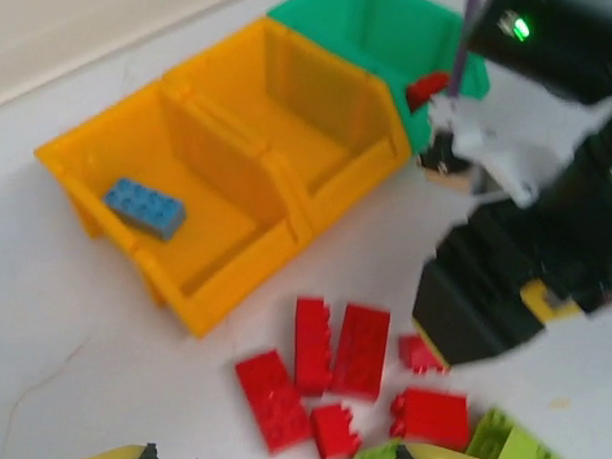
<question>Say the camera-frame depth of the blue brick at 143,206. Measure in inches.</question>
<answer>About 16.3 in</answer>
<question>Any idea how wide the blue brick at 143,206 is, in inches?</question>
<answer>About 1.3 in</answer>
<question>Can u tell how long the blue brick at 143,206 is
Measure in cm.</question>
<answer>About 6.6 cm</answer>
